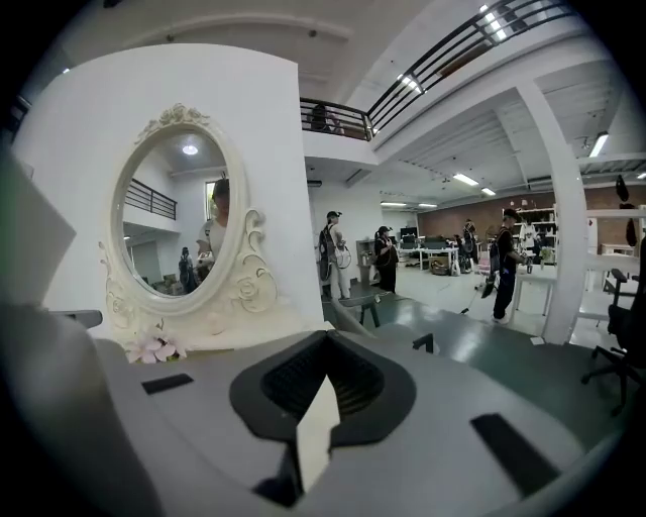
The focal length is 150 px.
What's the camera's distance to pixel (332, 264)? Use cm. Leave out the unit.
268.7
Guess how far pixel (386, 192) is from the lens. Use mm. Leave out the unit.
4125
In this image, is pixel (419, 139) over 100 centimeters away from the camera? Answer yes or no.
Yes.
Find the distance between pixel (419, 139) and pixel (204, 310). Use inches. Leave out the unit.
104.5
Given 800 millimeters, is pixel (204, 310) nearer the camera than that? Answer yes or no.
Yes.
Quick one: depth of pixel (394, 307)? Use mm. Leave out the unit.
2170
